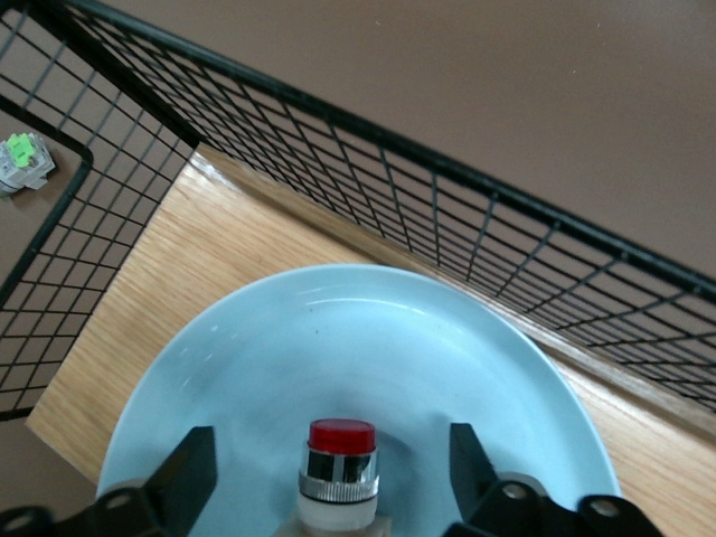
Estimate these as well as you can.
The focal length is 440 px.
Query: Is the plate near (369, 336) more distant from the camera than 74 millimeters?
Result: yes
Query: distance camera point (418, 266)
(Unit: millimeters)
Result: I'd say 179 millimeters.
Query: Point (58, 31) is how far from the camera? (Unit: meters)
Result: Roughly 0.139 meters from the viewpoint.
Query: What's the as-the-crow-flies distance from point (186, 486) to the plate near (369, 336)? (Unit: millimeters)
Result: Around 81 millimeters, point to point.
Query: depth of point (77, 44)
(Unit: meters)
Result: 0.146 meters.
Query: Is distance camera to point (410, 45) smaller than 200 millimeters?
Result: no
